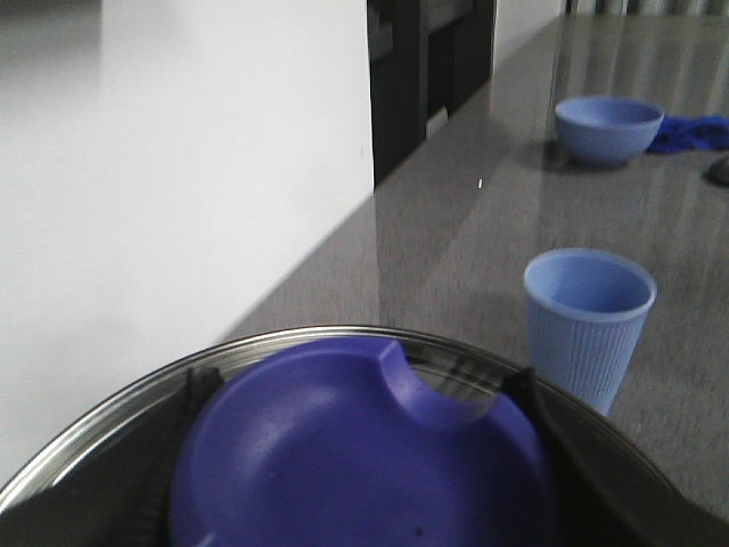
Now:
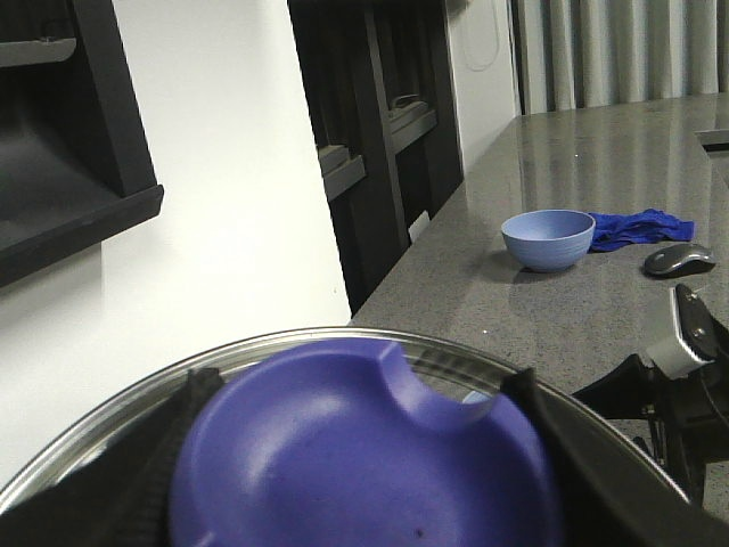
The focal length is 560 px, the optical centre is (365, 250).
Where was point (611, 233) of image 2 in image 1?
[672, 134]
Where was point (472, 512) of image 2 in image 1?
moved
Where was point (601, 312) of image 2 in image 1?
[659, 213]
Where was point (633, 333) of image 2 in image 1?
[696, 237]
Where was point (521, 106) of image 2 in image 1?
[566, 5]
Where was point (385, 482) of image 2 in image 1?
moved
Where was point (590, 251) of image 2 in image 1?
[648, 150]
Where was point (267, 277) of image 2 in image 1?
[294, 112]
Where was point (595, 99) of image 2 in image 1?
[649, 6]
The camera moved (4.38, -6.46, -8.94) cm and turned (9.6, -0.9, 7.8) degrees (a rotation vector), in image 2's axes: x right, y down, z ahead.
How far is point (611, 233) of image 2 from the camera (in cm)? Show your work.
Match in image 1: (672, 134)
Lens distortion: small
Corrected for the turn = (672, 134) rotated by (-9.6, 0.9, -7.8) degrees = (663, 188)
Shift in x = 663 - 611 = 52 px
Pixels from centre = 663 - 365 = 298 px
Depth = (focal length * move right - pixels from centre * move ahead) / shift = (560 * 4.38 - 298 * (-8.94)) / 52 = (2452.8 - (-2664.12)) / 52 = 5116.92 / 52 = 98.4 cm
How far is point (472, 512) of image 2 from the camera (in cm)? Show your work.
Match in image 1: it moved, so can't triangulate
Depth: about 9.1 cm
